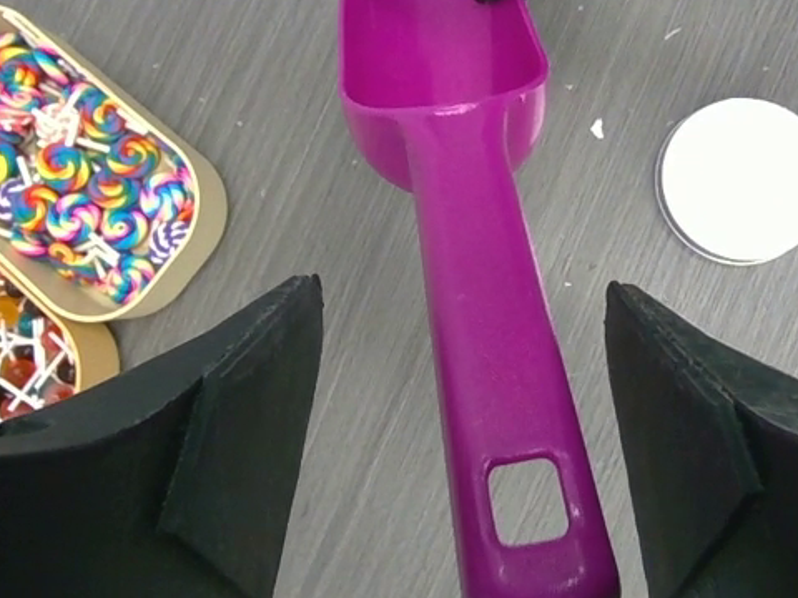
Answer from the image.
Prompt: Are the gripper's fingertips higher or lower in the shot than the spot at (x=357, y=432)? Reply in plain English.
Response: The gripper's fingertips are higher in the shot.

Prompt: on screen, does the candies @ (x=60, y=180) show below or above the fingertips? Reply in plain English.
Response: In the picture, the candies @ (x=60, y=180) is above the fingertips.

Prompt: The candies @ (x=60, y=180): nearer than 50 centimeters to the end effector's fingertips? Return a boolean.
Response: true

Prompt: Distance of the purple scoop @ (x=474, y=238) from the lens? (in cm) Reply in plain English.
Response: The distance from the camera to the purple scoop @ (x=474, y=238) comes out to 14 centimeters.

